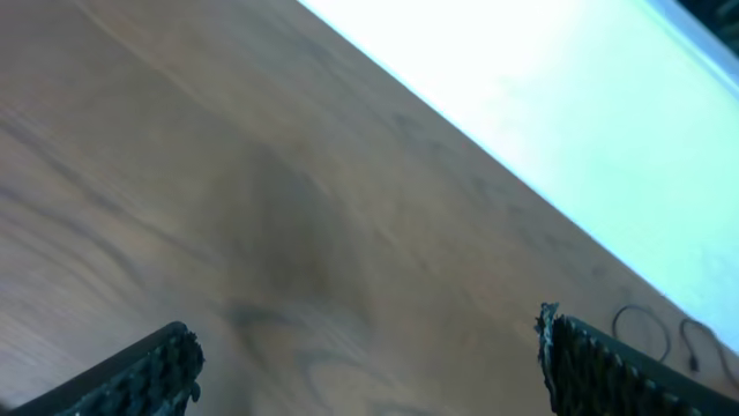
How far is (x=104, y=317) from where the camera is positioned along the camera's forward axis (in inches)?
15.06

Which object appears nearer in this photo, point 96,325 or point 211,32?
point 96,325

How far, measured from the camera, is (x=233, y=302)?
446 millimetres

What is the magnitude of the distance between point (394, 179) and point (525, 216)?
314 millimetres

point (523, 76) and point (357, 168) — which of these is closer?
point (357, 168)

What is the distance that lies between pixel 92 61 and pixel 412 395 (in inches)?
24.56

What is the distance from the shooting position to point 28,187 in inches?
15.94

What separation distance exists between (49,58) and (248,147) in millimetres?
269

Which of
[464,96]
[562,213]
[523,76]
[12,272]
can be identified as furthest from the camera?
[562,213]

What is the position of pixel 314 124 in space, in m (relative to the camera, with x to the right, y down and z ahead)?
(-0.099, -0.141, 0.636)

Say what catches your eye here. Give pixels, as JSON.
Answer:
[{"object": "cables", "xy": [620, 312]}]

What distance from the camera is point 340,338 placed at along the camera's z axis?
0.483 meters

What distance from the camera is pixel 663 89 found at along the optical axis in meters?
0.609

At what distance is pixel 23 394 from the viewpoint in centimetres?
33.1

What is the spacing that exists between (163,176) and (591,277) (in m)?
0.811

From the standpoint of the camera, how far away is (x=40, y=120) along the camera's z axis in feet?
1.453

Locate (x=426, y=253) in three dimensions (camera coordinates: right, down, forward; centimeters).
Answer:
(8.8, 7.5, 61.3)

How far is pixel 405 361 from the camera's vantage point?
1.665ft
